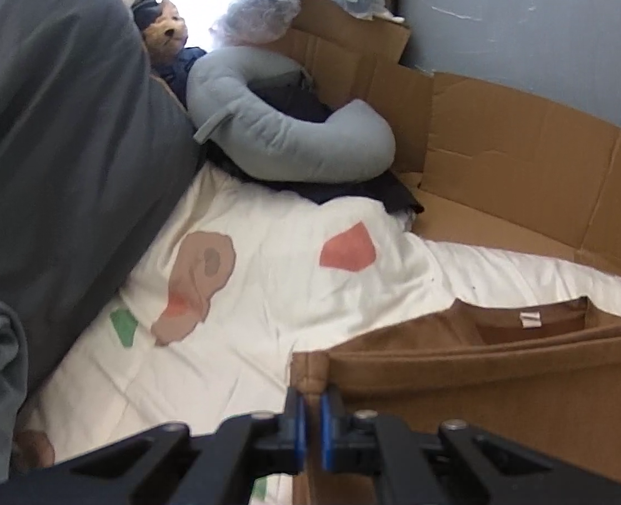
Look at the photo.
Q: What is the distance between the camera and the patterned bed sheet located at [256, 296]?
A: 44.4 cm
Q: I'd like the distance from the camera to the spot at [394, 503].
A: 6.0 cm
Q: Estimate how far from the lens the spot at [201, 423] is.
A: 34.2 cm
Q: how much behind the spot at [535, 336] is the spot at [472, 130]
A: 18.0 cm
